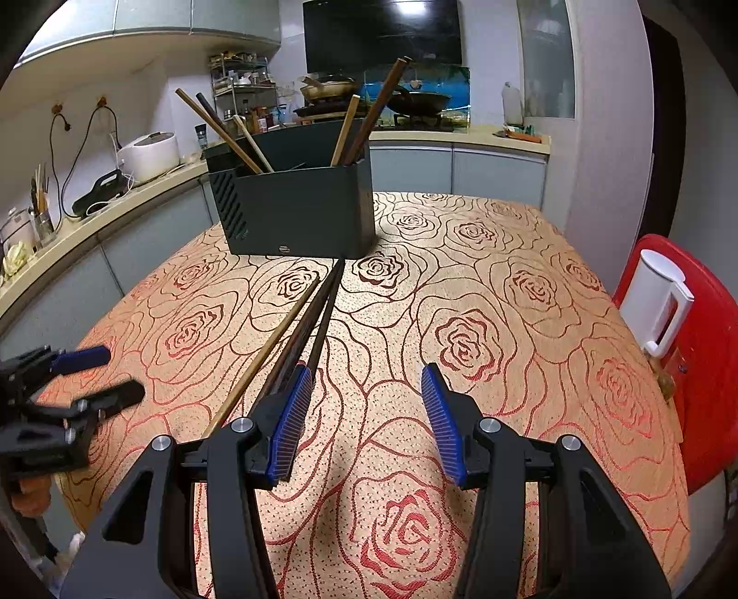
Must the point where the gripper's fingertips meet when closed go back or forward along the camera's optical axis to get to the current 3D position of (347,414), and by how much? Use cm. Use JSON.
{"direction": "forward", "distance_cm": 4.6}

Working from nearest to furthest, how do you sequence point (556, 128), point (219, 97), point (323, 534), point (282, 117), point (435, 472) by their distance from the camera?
1. point (323, 534)
2. point (435, 472)
3. point (556, 128)
4. point (219, 97)
5. point (282, 117)

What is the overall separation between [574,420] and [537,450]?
12.5cm

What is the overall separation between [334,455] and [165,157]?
129.4 cm

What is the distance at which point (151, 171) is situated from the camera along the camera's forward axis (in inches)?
32.68

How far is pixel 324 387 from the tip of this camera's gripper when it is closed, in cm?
7.5

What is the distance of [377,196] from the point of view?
54.4cm

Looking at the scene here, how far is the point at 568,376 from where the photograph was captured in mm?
176

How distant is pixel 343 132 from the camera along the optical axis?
0.785ft

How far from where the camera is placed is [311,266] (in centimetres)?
33.5

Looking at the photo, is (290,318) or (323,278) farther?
(323,278)

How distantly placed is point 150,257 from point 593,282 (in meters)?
1.017

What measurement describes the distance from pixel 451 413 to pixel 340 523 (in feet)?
0.311

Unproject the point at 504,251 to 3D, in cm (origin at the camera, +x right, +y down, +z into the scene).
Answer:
(18.0, -6.6, 33.8)

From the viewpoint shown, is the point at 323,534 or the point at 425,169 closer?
the point at 323,534

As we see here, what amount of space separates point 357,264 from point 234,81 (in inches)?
58.12

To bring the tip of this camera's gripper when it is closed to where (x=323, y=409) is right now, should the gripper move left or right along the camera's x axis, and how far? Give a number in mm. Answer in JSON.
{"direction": "left", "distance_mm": 30}

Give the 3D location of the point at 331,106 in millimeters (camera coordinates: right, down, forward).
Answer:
(-163, -904, 1081)

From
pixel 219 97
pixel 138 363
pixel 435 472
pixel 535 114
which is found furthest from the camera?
pixel 219 97

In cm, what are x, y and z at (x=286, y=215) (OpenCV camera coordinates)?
(-9.7, -10.5, 32.4)

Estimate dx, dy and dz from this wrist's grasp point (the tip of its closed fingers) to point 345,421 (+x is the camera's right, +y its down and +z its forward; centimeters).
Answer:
(-1.5, 4.0, 4.2)

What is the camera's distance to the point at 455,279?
0.292 metres

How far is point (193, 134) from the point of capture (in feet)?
3.401

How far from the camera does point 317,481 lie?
13.8 cm

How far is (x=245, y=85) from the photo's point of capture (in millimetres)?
1094

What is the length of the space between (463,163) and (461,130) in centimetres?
47.9

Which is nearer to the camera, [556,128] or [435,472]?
[435,472]
